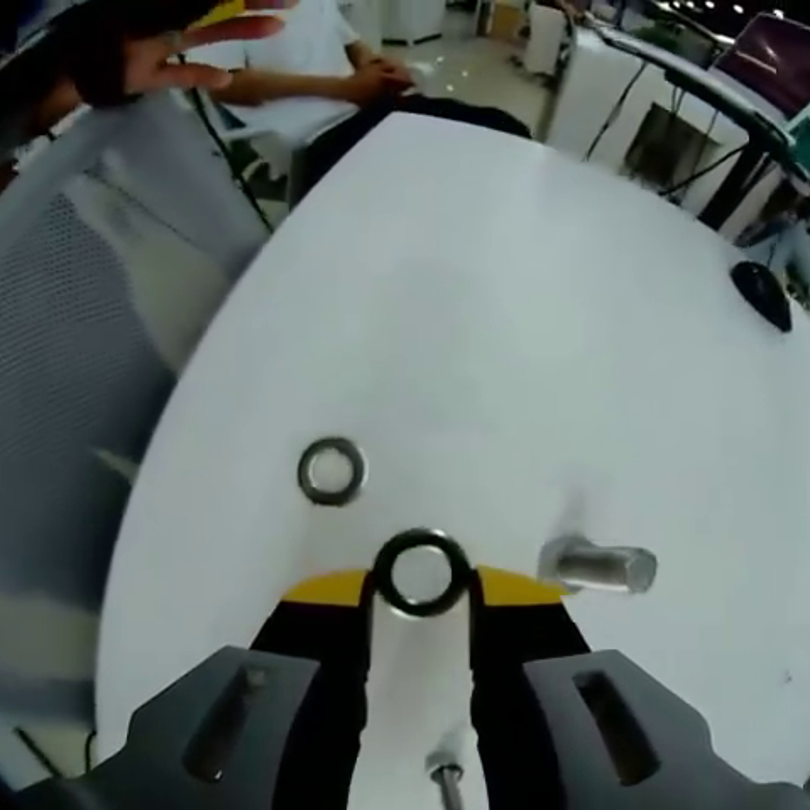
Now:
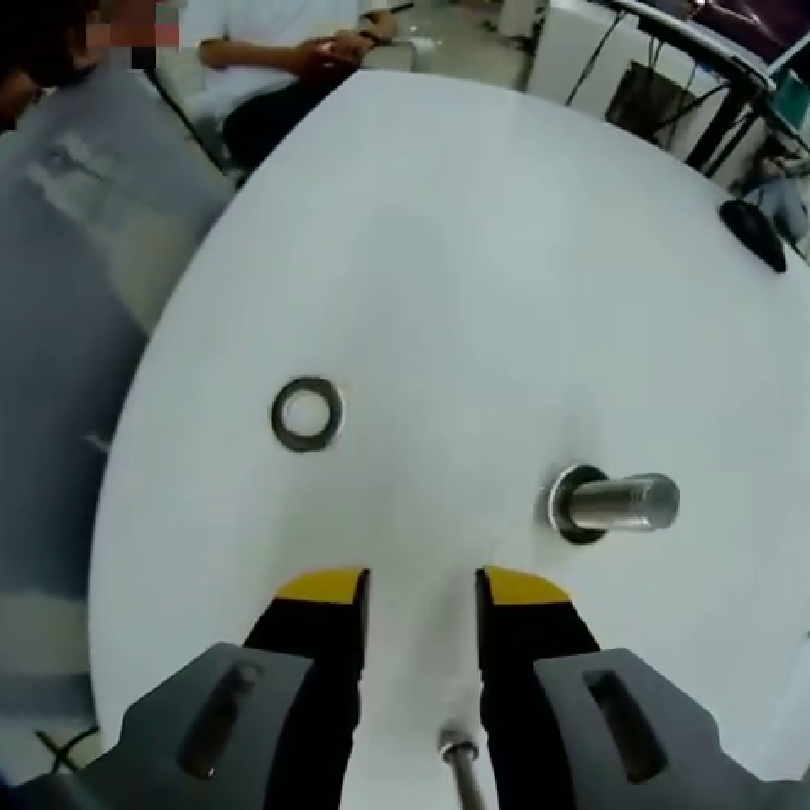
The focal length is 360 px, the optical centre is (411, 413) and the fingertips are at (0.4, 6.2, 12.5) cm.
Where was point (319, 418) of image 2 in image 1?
[343, 477]
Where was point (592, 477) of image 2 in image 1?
[586, 543]
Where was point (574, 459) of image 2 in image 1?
[573, 522]
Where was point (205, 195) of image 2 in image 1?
[239, 236]
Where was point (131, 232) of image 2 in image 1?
[164, 264]
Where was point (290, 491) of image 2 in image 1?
[310, 538]
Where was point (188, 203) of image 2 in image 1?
[223, 243]
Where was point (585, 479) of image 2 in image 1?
[581, 543]
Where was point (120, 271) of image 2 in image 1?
[151, 303]
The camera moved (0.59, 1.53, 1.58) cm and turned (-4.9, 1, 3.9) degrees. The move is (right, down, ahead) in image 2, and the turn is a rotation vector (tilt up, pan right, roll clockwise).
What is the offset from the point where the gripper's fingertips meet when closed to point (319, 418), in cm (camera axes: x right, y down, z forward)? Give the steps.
Match in image 1: (343, 477)
Lens distortion: small
Without the rotation = (343, 477) rotated by (4.9, -1, -3.9) degrees = (341, 450)
Disparity in y = 450 - 418 = 32 px
Pixels from centre = 450 - 413 = 37 px
Depth = (focal length · move down - pixels from centre · move ahead) / disparity = (360 · 1.53 - 37 · 1.58) / 32 = (550.8 - 58.46) / 32 = 492.34 / 32 = 15.4 cm
Right of the camera = (x - centre x) · depth / focal length = (319 - 411) · 15.4 / 360 = -3.9 cm
Down from the camera = (y - centre y) · depth / focal length = (418 - 413) · 15.4 / 360 = 0.2 cm
From the fingertips = (right, down, depth) - fingertips = (-3.9, 0.2, 15.4) - (0.4, 6.2, 12.5) = (-4.3, -6.0, 2.9) cm
Between the fingers? no
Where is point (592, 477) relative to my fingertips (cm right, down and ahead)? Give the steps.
Match in image 1: (586, 543)
Lens distortion: too large to triangulate
Depth ≈ 14.6 cm
Right of the camera ≈ 8.2 cm
Down from the camera ≈ 2.9 cm
From the fingertips = (right, down, depth) - fingertips = (8.2, 2.9, 14.6) - (0.4, 6.2, 12.5) = (7.8, -3.3, 2.1) cm
Between the fingers? no
